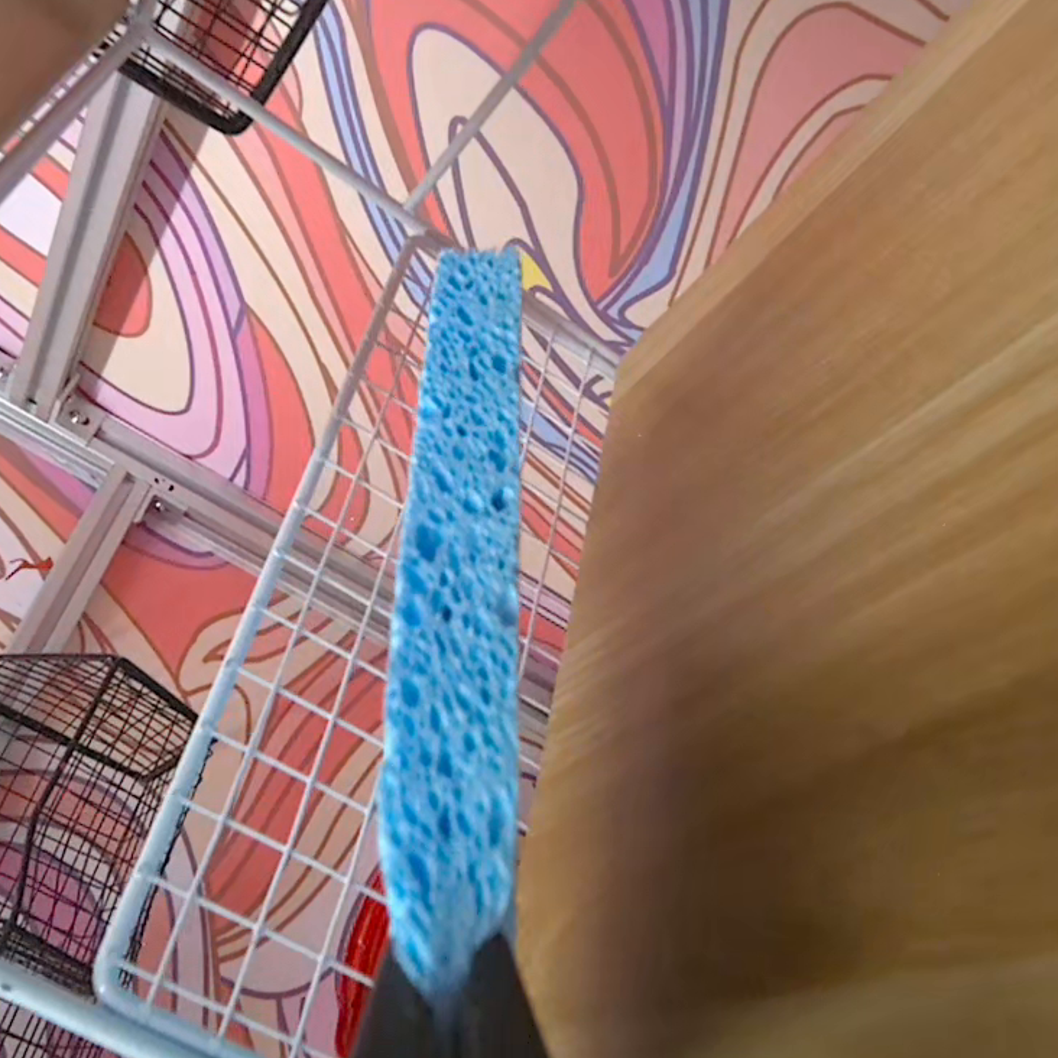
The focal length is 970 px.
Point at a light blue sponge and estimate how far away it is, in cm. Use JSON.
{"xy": [453, 814], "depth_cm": 9.5}
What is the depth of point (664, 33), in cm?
43.3
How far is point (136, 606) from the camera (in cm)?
68.5
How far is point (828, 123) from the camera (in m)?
0.437
